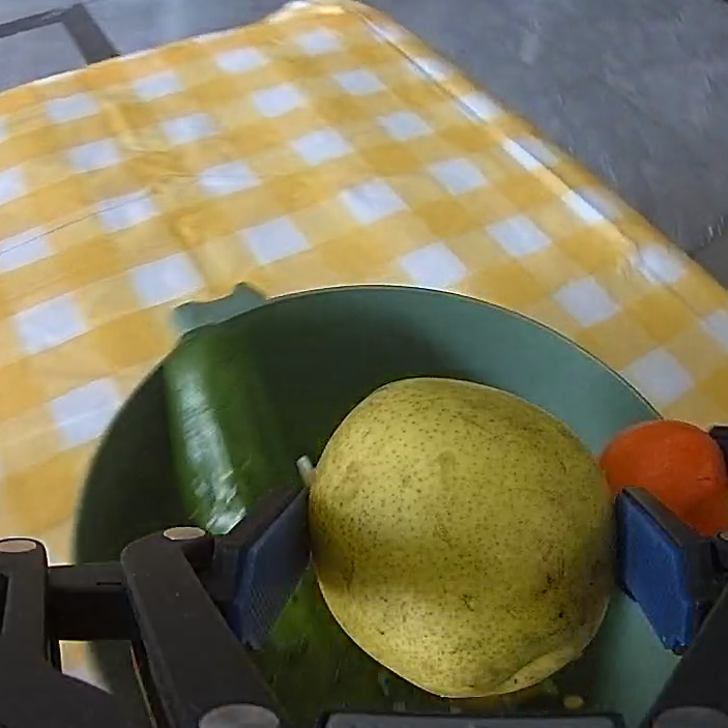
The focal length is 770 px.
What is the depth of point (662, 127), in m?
1.40
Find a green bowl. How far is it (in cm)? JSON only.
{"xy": [362, 315], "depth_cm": 27.6}
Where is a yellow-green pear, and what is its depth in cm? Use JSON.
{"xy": [456, 537], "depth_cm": 12.9}
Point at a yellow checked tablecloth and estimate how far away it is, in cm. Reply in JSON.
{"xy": [52, 206], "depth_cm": 37.4}
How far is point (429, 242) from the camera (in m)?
0.41
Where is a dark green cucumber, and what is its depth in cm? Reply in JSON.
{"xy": [217, 434], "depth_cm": 21.9}
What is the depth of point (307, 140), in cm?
45.4
